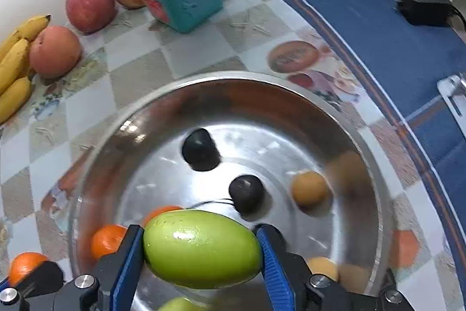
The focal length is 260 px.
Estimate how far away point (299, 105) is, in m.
0.178
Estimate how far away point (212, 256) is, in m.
0.100
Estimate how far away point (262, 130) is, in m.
0.205
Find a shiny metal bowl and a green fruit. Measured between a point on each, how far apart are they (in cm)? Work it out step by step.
Shiny metal bowl: pixel (272, 130), depth ≈ 20.1 cm
Green fruit: pixel (195, 249), depth ≈ 10.1 cm
Difference across the image ≈ 8.4 cm
Depth difference = 20.1 − 10.1 = 10.0 cm
Total distance = √(difference across the image² + depth difference²) = √(8.4² + 10.0²) = 13.1 cm
